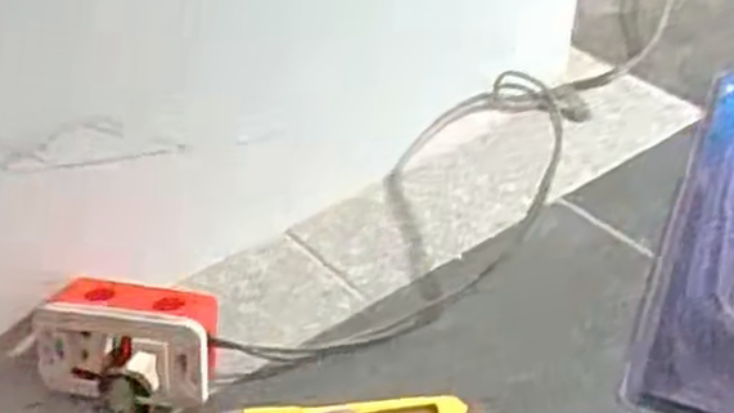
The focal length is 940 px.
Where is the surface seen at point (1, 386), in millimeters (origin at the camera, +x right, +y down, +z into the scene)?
(-237, 117, 593)

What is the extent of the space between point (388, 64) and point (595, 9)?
0.369 m

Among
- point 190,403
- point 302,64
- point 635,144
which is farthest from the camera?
point 635,144

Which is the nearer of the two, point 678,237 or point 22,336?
point 22,336

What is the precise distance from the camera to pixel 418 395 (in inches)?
22.97

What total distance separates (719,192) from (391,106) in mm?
265

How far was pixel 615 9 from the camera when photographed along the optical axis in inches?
41.20

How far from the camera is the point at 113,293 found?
0.586 metres

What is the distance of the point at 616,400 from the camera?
23.57 inches

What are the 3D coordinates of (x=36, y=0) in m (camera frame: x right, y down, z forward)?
(-0.222, -0.138, 0.628)

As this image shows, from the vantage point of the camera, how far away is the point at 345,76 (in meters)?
0.753

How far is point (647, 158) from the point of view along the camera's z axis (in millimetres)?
813

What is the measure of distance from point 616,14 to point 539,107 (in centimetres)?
25.0

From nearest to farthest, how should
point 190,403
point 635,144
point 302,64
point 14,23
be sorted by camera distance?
point 190,403 < point 14,23 < point 302,64 < point 635,144

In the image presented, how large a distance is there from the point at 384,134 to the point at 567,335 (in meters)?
0.256

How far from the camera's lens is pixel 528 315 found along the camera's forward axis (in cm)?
64.0

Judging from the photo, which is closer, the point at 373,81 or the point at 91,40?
the point at 91,40

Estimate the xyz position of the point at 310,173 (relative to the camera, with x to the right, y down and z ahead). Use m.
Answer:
(-0.050, -0.029, 0.823)

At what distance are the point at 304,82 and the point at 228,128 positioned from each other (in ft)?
0.255

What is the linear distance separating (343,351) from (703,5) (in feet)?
2.091

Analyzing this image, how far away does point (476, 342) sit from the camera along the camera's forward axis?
2.057 ft

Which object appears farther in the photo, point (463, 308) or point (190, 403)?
point (463, 308)

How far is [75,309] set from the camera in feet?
1.863
